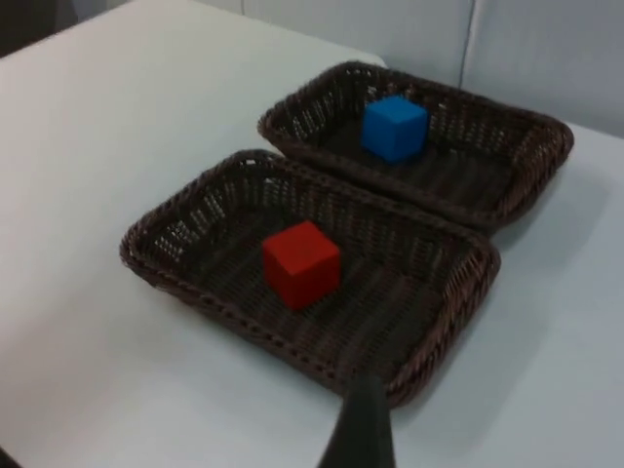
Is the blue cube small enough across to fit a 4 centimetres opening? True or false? False.
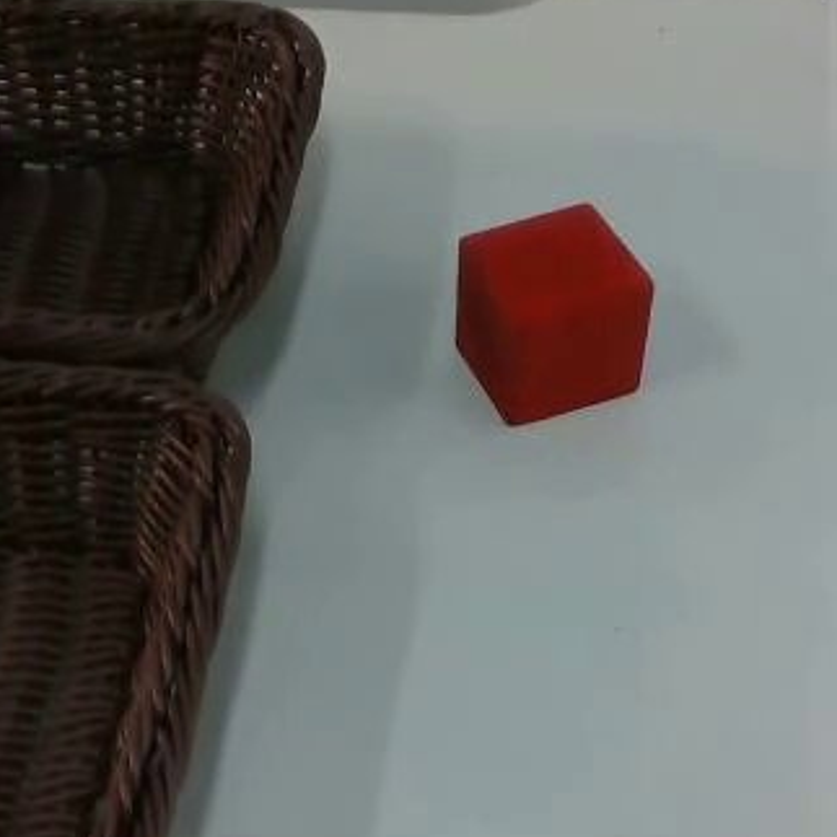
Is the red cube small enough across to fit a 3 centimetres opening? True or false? False.
